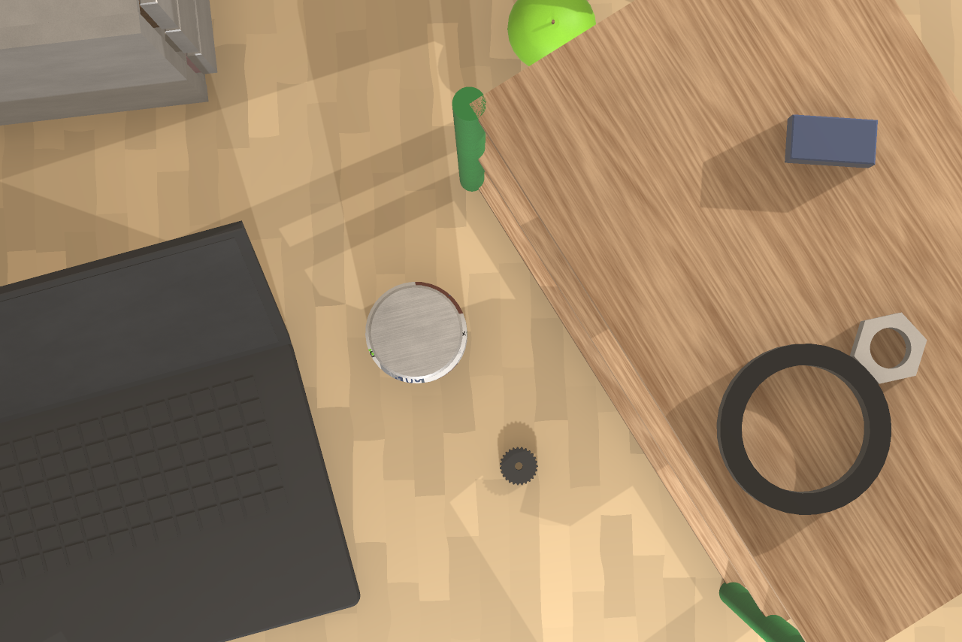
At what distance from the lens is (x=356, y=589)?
2.238 m

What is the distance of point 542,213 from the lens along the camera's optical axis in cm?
162.8

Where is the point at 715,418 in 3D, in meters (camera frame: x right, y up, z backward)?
(0.141, -0.059, -1.625)

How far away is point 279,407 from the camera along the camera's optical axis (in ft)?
7.351

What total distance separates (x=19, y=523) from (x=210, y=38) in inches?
16.94

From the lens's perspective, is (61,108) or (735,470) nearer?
(735,470)

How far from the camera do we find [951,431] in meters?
1.625

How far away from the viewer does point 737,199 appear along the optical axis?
1.628 metres

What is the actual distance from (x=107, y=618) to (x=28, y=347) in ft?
0.822

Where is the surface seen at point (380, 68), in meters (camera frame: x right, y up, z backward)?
(-0.084, 0.211, -2.258)

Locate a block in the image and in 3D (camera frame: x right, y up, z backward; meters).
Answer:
(831, 141), at (0.207, 0.106, -1.599)

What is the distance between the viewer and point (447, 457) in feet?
7.388

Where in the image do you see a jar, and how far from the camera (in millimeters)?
(416, 332), 2118 millimeters

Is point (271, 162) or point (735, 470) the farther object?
point (271, 162)

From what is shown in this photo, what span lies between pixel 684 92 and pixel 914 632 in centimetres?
77.3

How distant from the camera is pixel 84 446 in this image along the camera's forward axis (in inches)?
88.18

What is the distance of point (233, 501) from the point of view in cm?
223.9

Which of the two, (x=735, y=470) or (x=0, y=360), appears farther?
(x=0, y=360)

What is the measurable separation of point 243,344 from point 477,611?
295 millimetres
